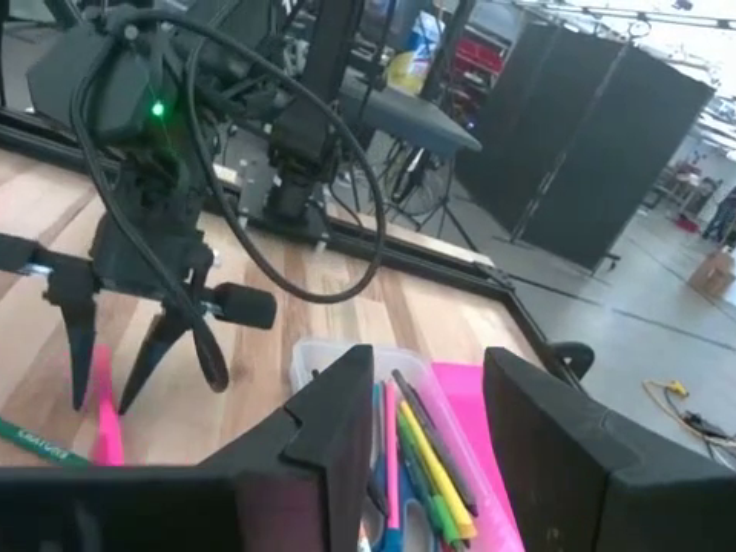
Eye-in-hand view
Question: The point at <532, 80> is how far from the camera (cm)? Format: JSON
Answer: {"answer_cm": 405.0}

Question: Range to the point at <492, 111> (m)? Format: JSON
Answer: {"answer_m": 4.381}

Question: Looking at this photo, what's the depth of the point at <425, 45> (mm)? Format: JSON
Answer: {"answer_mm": 1359}

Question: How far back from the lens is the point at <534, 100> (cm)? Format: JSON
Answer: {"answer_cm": 401.7}

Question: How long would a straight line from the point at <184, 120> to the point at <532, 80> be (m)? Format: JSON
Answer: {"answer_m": 4.302}

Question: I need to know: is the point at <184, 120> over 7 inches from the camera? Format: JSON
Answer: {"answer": true}

